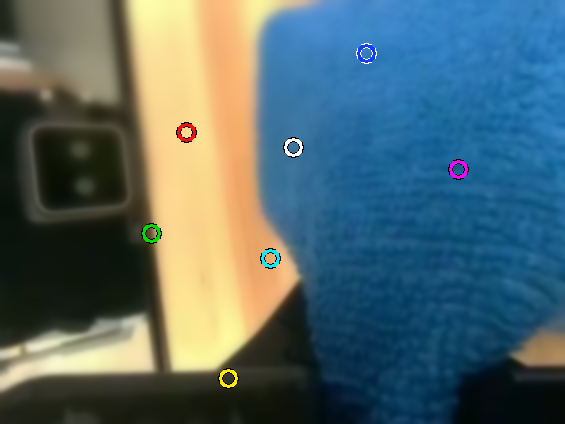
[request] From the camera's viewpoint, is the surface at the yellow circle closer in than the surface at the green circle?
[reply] Yes.
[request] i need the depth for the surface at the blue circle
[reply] I'd say 6.2 centimetres.
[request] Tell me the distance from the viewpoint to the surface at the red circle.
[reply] 20.2 centimetres, roughly.
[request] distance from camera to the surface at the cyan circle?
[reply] Maybe 16.7 centimetres.
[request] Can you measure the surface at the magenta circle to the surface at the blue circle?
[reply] Somewhere around 2.3 centimetres.
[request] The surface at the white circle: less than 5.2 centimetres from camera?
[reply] No.
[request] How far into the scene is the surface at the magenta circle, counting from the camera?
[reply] Roughly 5.4 centimetres.
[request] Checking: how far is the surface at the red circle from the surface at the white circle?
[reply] Close to 14.1 centimetres.
